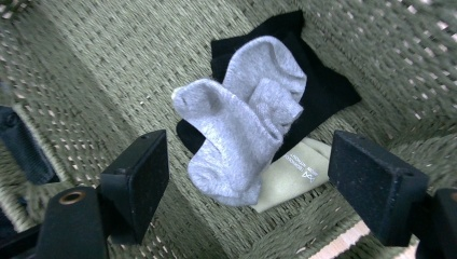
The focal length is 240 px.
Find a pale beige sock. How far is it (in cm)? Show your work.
Location: (291, 176)
Edge pixels: (281, 157), (300, 194)
Apparent size = sqrt((300 - 281)^2 + (194 - 157)^2) = 42 px
Real size ≈ 3.7 cm
Distance from the camera = focal length * real size / apparent size = 240 * 3.7 / 42 = 21.1 cm
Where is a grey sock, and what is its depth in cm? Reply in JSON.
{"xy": [243, 120], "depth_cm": 17.7}
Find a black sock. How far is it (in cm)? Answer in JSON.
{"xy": [324, 91], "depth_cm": 20.8}
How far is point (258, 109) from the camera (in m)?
0.190
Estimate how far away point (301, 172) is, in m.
0.205
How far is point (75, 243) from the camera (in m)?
0.048
